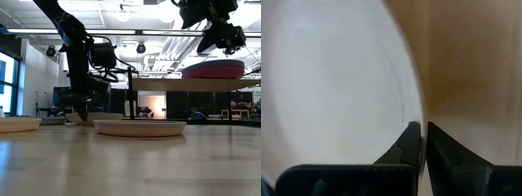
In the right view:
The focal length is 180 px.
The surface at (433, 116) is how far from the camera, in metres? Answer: 0.120 metres
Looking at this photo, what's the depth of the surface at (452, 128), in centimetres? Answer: 11.7 centimetres
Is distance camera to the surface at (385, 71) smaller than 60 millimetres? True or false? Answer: false
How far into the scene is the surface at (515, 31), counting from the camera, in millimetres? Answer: 88 millimetres
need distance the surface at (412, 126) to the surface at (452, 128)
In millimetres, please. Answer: 37 millimetres
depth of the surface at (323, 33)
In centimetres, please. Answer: 13.2 centimetres
